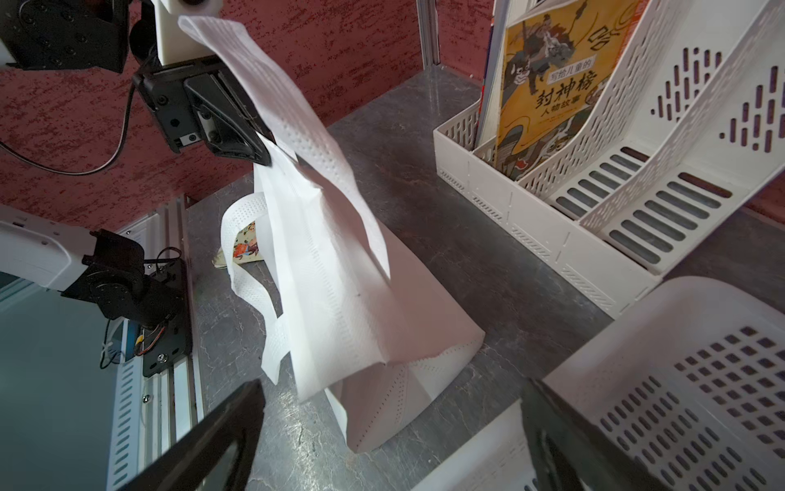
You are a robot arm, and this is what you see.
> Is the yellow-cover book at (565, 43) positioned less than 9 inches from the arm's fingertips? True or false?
False.
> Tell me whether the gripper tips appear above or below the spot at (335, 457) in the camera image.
Above.
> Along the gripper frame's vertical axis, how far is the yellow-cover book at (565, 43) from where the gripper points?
Up: 5.2 inches.
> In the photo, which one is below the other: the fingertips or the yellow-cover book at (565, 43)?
The fingertips.
